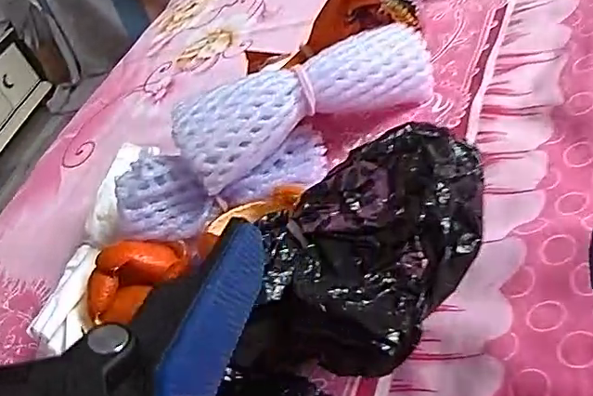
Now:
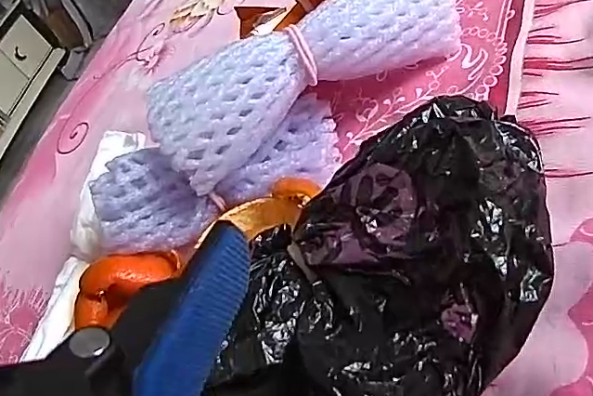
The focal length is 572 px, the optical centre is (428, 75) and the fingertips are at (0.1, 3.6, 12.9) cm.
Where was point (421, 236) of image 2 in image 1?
[390, 212]
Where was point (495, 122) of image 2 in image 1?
[451, 139]
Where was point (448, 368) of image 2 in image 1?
[403, 296]
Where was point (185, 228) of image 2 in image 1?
[192, 223]
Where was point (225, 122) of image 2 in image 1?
[238, 135]
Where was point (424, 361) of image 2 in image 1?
[386, 290]
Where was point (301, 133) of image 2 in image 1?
[296, 154]
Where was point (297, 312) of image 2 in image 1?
[293, 266]
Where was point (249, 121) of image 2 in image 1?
[257, 137]
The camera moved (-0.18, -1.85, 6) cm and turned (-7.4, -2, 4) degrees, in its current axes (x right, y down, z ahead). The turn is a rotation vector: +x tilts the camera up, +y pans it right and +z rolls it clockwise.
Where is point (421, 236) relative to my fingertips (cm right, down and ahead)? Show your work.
In image 1: (390, 212)
Lens distortion: small
Corrected for the turn = (390, 212) rotated by (7.4, 2, -4) degrees = (418, 137)
Disparity in y = 137 - 236 = -99 px
Pixels from centre = 137 - 75 = 62 px
Depth = (focal length * move down - pixels from centre * move ahead) / disparity = (572 * (-1.85) - 62 * 6) / (-99) = (-1058.2 - 372) / (-99) = -1430.2 / (-99) = 14.4 cm
Right of the camera = (x - centre x) * depth / focal length = (421 - 428) * 14.4 / 572 = -0.2 cm
Down from the camera = (y - centre y) * depth / focal length = (236 - 75) * 14.4 / 572 = 4.1 cm
From the fingertips = (right, down, depth) - fingertips = (-0.2, 4.1, 14.4) - (0.1, 3.6, 12.9) = (-0.3, 0.5, 1.5) cm
Would the fingertips close on that exact spot? maybe
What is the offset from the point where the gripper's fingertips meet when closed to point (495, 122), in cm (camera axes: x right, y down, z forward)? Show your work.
In image 1: (451, 139)
Lens distortion: small
Corrected for the turn = (451, 139) rotated by (7.4, 2, -4) degrees = (473, 63)
Disparity in y = 63 - 122 = -59 px
Pixels from centre = 63 - 75 = -12 px
Depth = (focal length * move down - pixels from centre * move ahead) / disparity = (572 * (-1.85) - (-12) * 6) / (-59) = (-1058.2 - (-72)) / (-59) = -986.2 / (-59) = 16.7 cm
Right of the camera = (x - centre x) * depth / focal length = (495 - 428) * 16.7 / 572 = 2.0 cm
Down from the camera = (y - centre y) * depth / focal length = (122 - 75) * 16.7 / 572 = 1.4 cm
From the fingertips = (right, down, depth) - fingertips = (2.0, 1.4, 16.7) - (0.1, 3.6, 12.9) = (1.9, -2.2, 3.8) cm
Would the fingertips close on that exact spot? no
